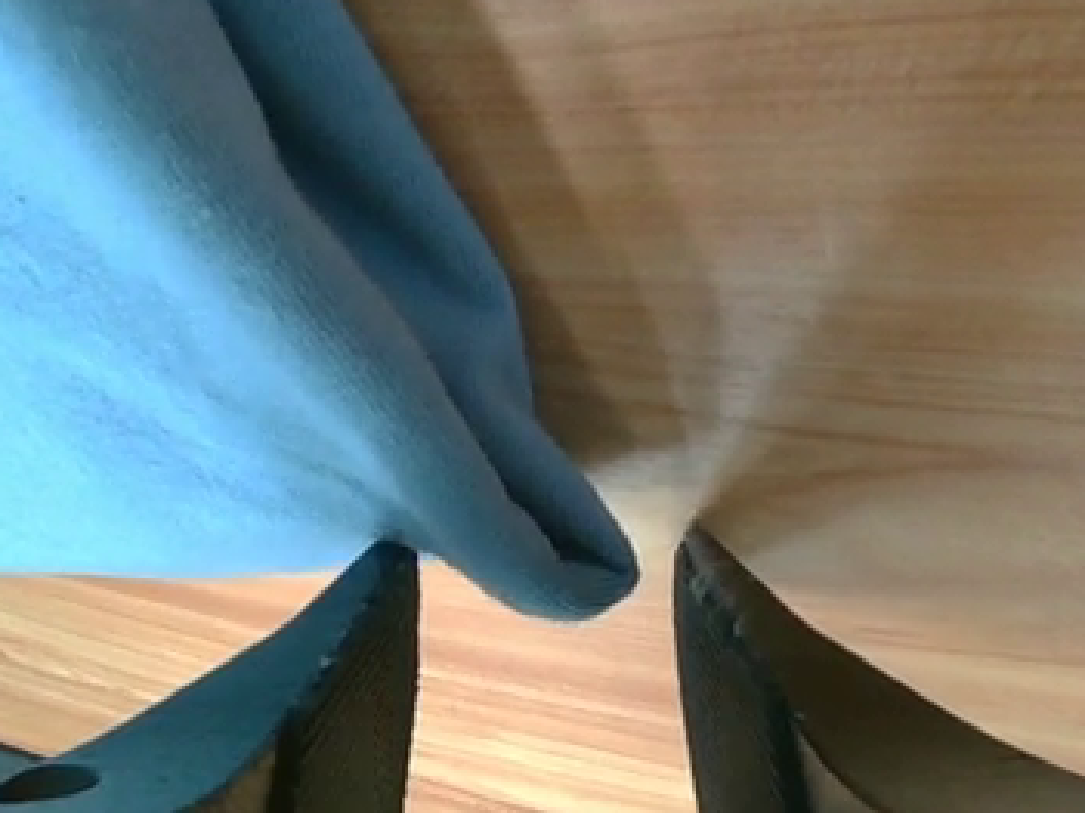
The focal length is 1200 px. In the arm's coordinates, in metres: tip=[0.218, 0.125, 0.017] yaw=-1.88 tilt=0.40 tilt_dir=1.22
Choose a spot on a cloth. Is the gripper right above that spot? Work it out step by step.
Cloth: pixel (26, 233)
Going straight down, the gripper lands at: (549, 563)
Error right in the picture ≈ -0.057 m
Error up in the picture ≈ 0.043 m
Picture right, in the arm's axes = (cos(yaw), sin(yaw)) = (cos(-1.88), sin(-1.88)) = (-0.304, -0.953)
Picture up, in the arm's axes = (-sin(yaw), cos(yaw)) = (0.953, -0.304)
Move = error right × picture right + error up × picture up = -0.057 × (-0.304, -0.953) + 0.043 × (0.953, -0.304) = (0.058, 0.041) m
New position = tip + move = (0.218, 0.125) + (0.058, 0.041) = (0.276, 0.166) m
Distance to move = √(0.058² + 0.041²) = 0.071 m
Lined up (within 0.02 m)? 0.071 ≥ 0.02, so no
